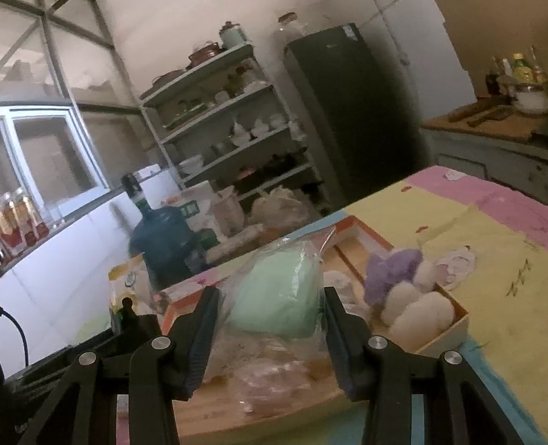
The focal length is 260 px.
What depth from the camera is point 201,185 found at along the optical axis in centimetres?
133.8

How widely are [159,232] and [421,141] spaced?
195.0 cm

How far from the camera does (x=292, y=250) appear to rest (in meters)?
0.118

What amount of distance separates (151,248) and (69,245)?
0.385 m

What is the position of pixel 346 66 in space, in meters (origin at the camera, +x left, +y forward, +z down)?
(-0.506, 1.522, -1.090)

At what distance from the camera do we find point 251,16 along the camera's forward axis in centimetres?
179.6

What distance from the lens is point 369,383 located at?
61 millimetres

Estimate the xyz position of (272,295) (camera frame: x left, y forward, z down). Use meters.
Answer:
(0.001, 0.100, 0.029)

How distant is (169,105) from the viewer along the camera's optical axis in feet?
6.565

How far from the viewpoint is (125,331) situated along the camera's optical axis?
138 millimetres

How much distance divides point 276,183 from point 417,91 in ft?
4.325

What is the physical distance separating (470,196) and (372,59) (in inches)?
67.30

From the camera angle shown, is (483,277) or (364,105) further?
(364,105)

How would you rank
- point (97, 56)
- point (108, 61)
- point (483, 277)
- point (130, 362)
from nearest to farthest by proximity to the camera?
point (130, 362), point (483, 277), point (97, 56), point (108, 61)

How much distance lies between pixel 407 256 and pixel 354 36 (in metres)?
1.869

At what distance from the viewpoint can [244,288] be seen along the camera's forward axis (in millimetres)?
107

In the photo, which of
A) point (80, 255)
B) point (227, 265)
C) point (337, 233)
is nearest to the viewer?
point (337, 233)

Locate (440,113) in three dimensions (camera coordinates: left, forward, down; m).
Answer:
(-1.140, 1.391, -0.750)

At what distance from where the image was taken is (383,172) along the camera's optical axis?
1.813 metres

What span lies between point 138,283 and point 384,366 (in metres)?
0.162

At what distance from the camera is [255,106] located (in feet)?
6.636

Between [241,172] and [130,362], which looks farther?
[241,172]

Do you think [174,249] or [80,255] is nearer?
[80,255]
